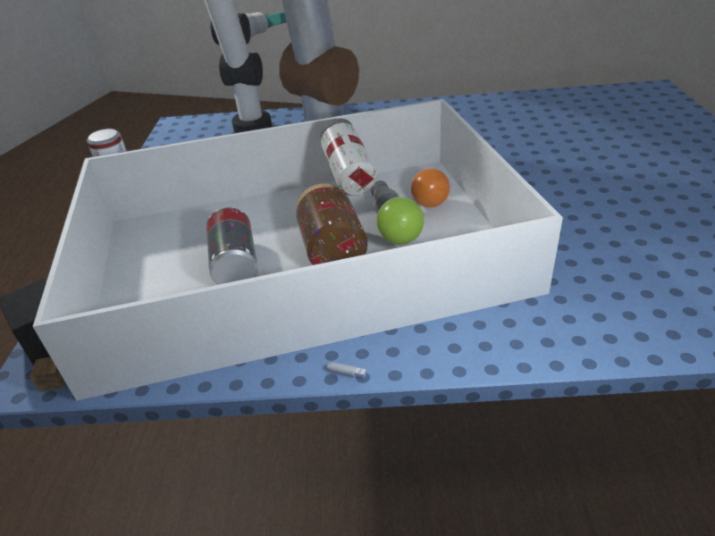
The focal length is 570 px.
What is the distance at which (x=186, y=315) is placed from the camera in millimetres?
625

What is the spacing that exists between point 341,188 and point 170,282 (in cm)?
28.4

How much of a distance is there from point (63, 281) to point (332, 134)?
425 mm

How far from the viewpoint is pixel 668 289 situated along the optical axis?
736 millimetres

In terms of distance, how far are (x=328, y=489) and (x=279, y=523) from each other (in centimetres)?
14.4

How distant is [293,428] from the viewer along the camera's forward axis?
5.158ft

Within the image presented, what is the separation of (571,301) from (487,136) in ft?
1.632

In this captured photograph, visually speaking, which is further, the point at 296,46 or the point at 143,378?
the point at 296,46

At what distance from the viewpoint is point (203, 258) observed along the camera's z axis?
2.821 ft

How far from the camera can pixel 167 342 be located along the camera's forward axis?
0.641m

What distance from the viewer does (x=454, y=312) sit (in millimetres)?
724

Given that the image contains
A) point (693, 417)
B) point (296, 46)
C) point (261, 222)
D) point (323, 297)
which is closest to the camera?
point (323, 297)

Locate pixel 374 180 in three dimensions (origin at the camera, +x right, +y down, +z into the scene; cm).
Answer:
(2.4, -12.8, 83.1)

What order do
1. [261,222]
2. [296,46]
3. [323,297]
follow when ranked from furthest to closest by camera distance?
[296,46]
[261,222]
[323,297]

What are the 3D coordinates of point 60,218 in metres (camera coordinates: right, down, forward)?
(-1.348, -0.225, 2.563)

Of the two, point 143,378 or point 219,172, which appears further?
point 219,172

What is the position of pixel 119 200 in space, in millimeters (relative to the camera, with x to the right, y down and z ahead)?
(-398, -113, 944)

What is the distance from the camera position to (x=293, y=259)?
84.2 cm

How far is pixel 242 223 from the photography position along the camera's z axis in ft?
2.703

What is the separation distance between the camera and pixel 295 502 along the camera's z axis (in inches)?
55.04

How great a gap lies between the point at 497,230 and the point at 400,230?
0.485ft

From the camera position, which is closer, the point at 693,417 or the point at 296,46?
the point at 296,46

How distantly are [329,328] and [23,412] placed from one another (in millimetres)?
365
